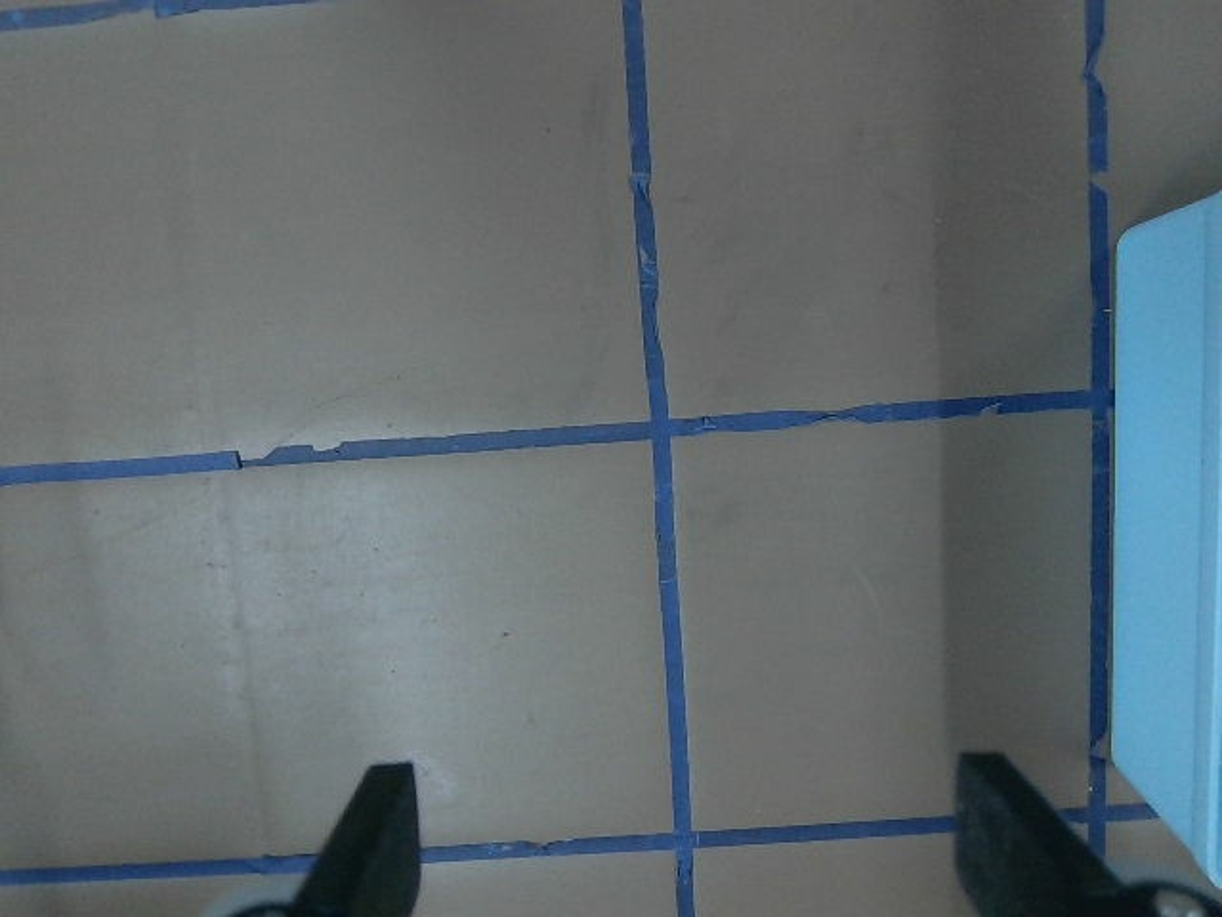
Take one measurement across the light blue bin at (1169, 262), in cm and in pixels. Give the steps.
Physical size ≈ 29.8 cm
Opposite edges: (1166, 216), (1166, 820)
Apparent size = 820 - 216 = 604 px
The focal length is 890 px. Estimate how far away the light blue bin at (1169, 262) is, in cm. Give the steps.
Distance from the camera = focal length · physical size / apparent size = 890 · 29.8 / 604 = 43.9 cm
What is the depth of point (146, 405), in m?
0.486
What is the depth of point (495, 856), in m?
0.521
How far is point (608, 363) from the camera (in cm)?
47.9
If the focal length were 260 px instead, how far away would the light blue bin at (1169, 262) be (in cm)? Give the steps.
Distance from the camera = focal length · physical size / apparent size = 260 · 29.8 / 604 = 12.8 cm
